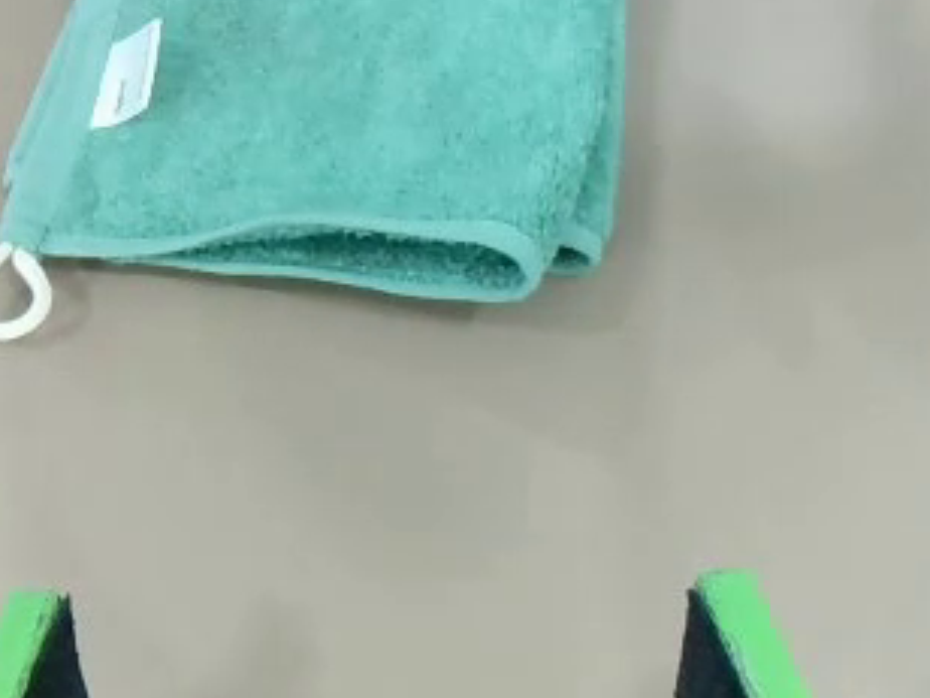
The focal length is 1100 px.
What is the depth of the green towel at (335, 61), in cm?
39.2
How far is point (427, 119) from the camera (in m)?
0.36
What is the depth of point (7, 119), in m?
0.37
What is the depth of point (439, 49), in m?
0.37
